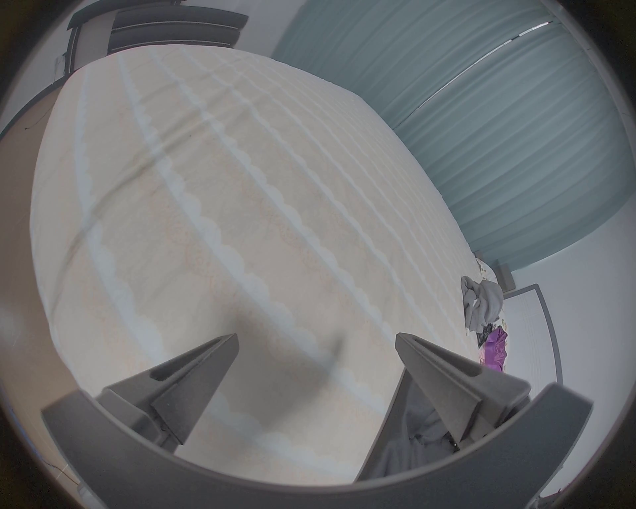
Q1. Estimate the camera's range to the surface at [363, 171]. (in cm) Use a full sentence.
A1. In camera coordinates, the surface at [363, 171] has a depth of 31.3 cm.

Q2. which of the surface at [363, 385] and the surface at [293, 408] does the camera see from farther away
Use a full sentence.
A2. In this photo, of the surface at [363, 385] and the surface at [293, 408], the more distant one is the surface at [363, 385].

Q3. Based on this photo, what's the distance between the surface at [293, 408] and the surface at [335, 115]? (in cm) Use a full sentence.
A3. The vector from the surface at [293, 408] to the surface at [335, 115] has a length of 56.5 cm.

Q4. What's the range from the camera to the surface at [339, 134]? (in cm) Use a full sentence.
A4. The depth of the surface at [339, 134] is 32.8 cm.

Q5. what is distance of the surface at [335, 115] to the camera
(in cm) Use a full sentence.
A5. The photo places the surface at [335, 115] at a depth of 37.9 cm.

